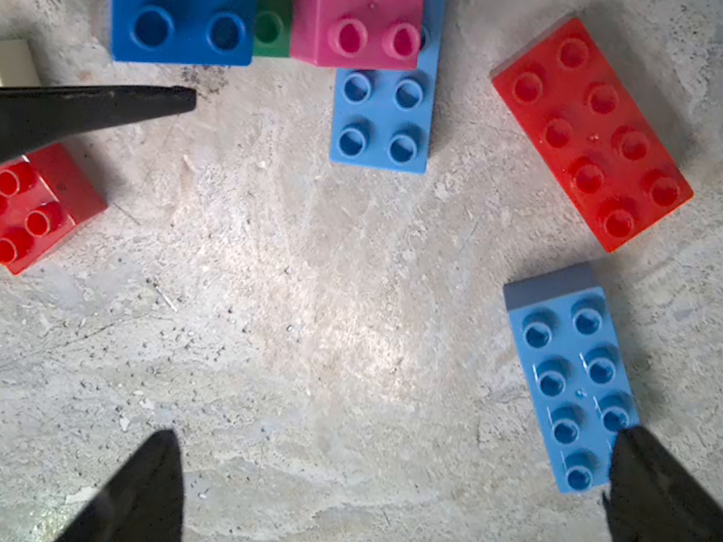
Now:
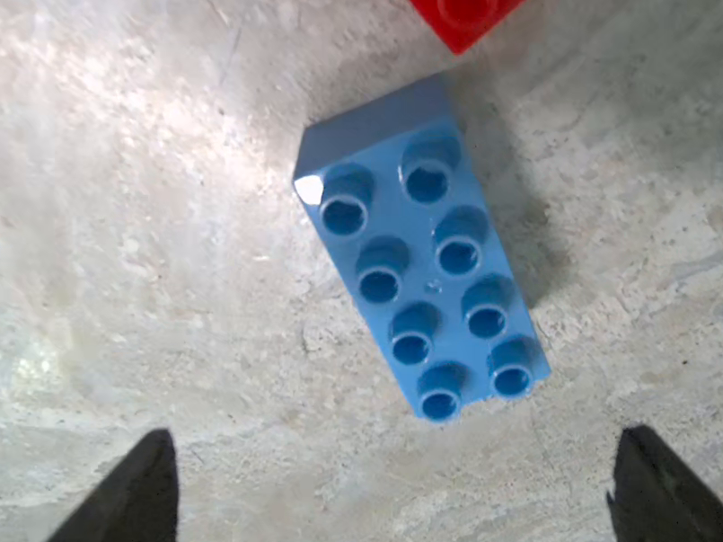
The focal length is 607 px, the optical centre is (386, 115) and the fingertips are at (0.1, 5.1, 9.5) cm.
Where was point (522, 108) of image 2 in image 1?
[637, 289]
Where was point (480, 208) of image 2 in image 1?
[615, 345]
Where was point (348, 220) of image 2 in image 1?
[538, 339]
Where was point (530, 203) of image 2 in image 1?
[639, 353]
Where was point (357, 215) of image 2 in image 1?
[544, 337]
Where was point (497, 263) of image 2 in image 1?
[622, 383]
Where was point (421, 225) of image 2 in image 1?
[579, 351]
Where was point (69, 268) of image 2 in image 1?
[342, 355]
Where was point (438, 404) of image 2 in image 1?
[577, 479]
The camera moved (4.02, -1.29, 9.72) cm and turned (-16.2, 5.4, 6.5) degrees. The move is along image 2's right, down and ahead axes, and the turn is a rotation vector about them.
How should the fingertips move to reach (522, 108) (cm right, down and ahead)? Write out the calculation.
Match in image 1: (637, 289)
Lens distortion: small
Corrected for the turn = (637, 289) rotated by (16.2, -5.4, -6.5) degrees = (573, 86)
Shift in x = 573 - 522 = 51 px
Pixels from centre = 573 - 386 = 187 px
Depth = (focal length * move right - pixels from centre * move ahead) / shift = (607 * 4.02 - 187 * 9.72) / 51 = (2440.14 - 1817.64) / 51 = 622.5 / 51 = 12.2 cm
Right of the camera = (x - centre x) * depth / focal length = (522 - 386) * 12.2 / 607 = 2.7 cm
Down from the camera = (y - centre y) * depth / focal length = (108 - 115) * 12.2 / 607 = -0.1 cm
From the fingertips = (right, down, depth) - fingertips = (2.7, -0.1, 12.2) - (0.1, 5.1, 9.5) = (2.6, -5.2, 2.7) cm
Between the fingers? no
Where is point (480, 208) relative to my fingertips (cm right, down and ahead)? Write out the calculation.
Match in image 1: (615, 345)
Lens distortion: small
Corrected for the turn = (615, 345) rotated by (16.2, -5.4, -6.5) degrees = (554, 138)
Shift in x = 554 - 480 = 74 px
Pixels from centre = 554 - 386 = 168 px
Depth = (focal length * move right - pixels from centre * move ahead) / shift = (607 * 4.02 - 168 * 9.72) / 74 = (2440.14 - 1632.96) / 74 = 807.18 / 74 = 10.9 cm
Right of the camera = (x - centre x) * depth / focal length = (480 - 386) * 10.9 / 607 = 1.7 cm
Down from the camera = (y - centre y) * depth / focal length = (208 - 115) * 10.9 / 607 = 1.7 cm
From the fingertips = (right, down, depth) - fingertips = (1.7, 1.7, 10.9) - (0.1, 5.1, 9.5) = (1.6, -3.4, 1.4) cm
Between the fingers? no
